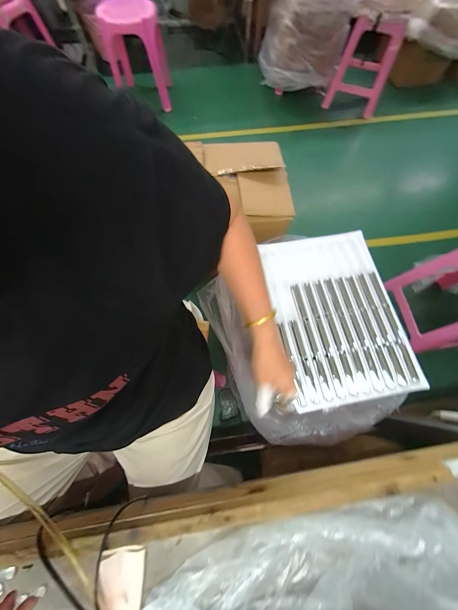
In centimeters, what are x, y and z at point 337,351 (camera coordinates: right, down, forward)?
(25.2, 10.7, 52.9)

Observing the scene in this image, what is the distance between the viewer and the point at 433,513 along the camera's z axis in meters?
0.291

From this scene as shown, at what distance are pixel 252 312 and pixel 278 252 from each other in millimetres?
340

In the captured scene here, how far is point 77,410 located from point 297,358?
43.1cm

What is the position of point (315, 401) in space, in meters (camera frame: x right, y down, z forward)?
(0.188, 0.210, 0.494)

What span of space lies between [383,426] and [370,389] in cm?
47.1

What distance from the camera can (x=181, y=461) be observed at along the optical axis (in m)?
0.437

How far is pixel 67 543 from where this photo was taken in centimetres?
30.1

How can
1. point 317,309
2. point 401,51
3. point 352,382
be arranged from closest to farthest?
point 352,382 < point 317,309 < point 401,51

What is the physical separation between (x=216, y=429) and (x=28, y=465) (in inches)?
24.38

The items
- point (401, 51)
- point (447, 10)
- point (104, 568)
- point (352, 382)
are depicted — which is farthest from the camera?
point (401, 51)

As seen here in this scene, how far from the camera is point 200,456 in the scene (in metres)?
0.481

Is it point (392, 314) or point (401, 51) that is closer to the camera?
point (392, 314)

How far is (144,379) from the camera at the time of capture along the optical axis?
33.0 centimetres

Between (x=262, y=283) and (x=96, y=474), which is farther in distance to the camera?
(x=96, y=474)

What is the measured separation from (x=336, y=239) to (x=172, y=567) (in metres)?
0.743

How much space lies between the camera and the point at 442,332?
83.6cm

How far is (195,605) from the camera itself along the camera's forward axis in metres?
0.293

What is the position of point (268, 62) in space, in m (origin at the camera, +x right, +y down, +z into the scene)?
(0.294, -1.786, 1.679)

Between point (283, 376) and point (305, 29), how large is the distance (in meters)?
2.261

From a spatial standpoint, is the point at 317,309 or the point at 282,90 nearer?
the point at 317,309

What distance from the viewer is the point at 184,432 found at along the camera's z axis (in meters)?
0.434

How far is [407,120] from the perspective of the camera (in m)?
1.754
